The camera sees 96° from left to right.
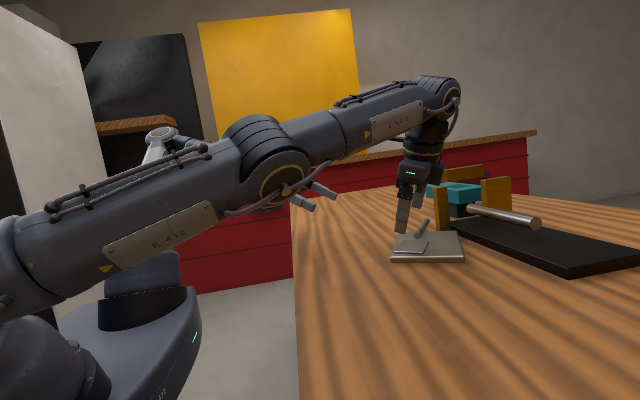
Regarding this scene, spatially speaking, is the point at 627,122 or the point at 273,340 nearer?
the point at 273,340

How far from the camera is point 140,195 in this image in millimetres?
277

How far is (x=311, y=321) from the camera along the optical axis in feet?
1.38

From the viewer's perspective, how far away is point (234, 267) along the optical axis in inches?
105.98

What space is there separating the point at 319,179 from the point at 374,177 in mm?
521

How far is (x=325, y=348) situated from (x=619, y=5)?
5708 millimetres

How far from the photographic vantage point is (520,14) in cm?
356.8

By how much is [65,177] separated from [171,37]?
4.884 ft

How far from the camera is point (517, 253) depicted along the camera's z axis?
1.711ft

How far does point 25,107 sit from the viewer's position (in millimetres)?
1750

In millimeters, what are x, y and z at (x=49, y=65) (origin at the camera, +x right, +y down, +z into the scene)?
(-1851, -920, 1990)

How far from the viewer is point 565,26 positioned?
3.65 meters

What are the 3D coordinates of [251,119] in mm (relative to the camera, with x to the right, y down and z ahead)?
(-80, -94, 339)

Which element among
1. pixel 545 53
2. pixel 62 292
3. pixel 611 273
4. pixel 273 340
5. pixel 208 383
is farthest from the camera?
pixel 545 53

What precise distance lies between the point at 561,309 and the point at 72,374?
0.58 m

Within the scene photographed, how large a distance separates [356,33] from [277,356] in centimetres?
338.0

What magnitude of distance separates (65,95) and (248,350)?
2201 millimetres

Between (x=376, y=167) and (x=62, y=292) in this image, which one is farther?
(x=376, y=167)

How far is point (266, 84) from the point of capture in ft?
8.94

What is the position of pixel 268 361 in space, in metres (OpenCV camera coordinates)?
(-0.287, 0.899, 1.620)

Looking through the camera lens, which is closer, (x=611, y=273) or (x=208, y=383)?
(x=611, y=273)

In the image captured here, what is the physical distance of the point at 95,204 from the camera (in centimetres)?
27.0

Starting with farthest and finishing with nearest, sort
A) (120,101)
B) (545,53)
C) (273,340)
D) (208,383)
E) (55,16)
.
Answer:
(545,53) → (55,16) → (120,101) → (273,340) → (208,383)
